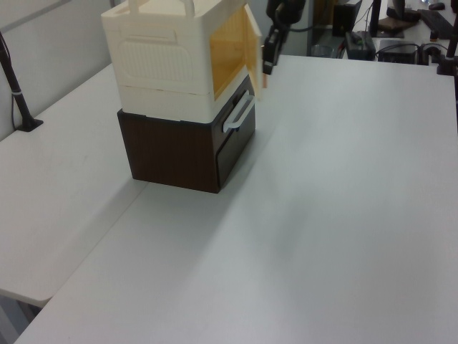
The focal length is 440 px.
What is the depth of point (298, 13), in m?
0.878
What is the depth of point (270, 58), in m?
0.930
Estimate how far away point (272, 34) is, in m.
0.895
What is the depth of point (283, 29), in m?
0.911
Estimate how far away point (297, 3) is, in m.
0.860
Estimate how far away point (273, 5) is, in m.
0.872
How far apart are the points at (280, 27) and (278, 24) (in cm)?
0.9
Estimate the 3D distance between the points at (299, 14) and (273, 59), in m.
0.104
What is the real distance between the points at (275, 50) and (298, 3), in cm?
10.0
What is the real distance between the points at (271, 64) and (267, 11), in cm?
11.4
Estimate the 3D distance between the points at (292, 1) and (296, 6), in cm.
2.0
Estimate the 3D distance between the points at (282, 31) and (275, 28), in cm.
1.8
